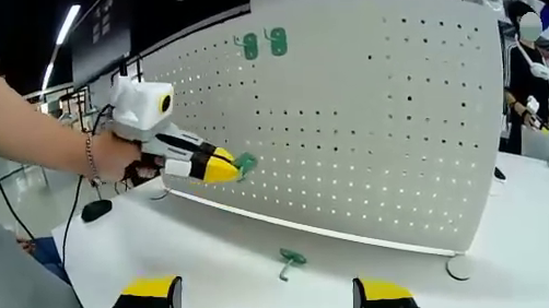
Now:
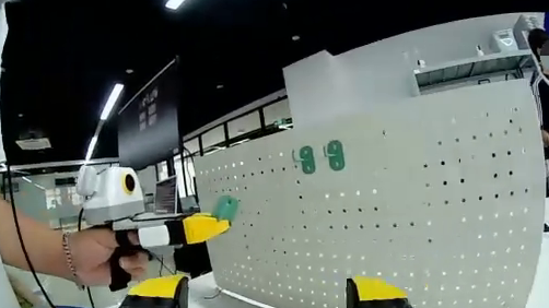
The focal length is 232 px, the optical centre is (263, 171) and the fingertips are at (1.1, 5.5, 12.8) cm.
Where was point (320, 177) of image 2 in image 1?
[263, 63]
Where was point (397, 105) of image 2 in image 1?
[348, 2]
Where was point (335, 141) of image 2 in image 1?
[279, 28]
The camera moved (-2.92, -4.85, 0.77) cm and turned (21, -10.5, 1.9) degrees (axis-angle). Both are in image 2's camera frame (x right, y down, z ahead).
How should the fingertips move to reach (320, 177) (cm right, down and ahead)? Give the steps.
Same point in image 1: (263, 63)
Lens distortion: too large to triangulate
Estimated depth: about 35.7 cm
Right of the camera: about 9.1 cm
Down from the camera: about 0.9 cm
From the fingertips = (right, down, depth) - fingertips = (9.1, 0.9, 35.7) - (1.1, 5.5, 12.8) = (8.0, -4.6, 22.9) cm
Would the fingertips close on that exact spot? no
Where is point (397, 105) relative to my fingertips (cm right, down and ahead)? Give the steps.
Same point in image 1: (348, 2)
Lens distortion: too large to triangulate
Estimated depth: about 26.6 cm
Right of the camera: about 18.1 cm
Down from the camera: about -8.9 cm
From the fingertips = (right, down, depth) - fingertips = (18.1, -8.9, 26.6) - (1.1, 5.5, 12.8) = (17.0, -14.4, 13.8) cm
Would the fingertips close on that exact spot? no
